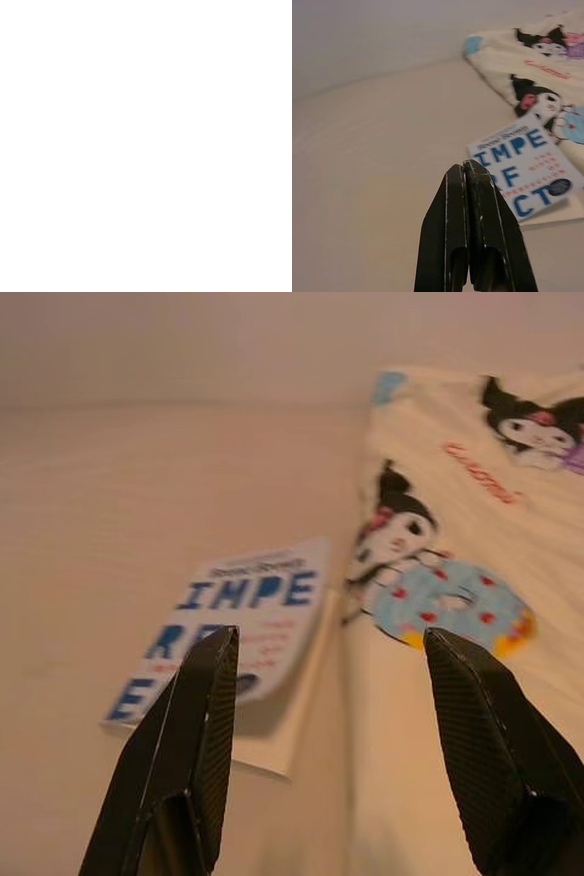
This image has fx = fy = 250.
From the look of it, the spot at pixel (x=562, y=24) is 0.879 meters from the camera.
Along the camera's viewing axis, the spot at pixel (x=360, y=85) is 0.849 meters out.
In this image, the depth of the book seen at (x=528, y=166) is roughly 0.393 meters.
The spot at pixel (x=332, y=171) sits 0.519 meters from the camera.
In camera coordinates, the spot at pixel (x=573, y=255) has a depth of 0.318 meters.
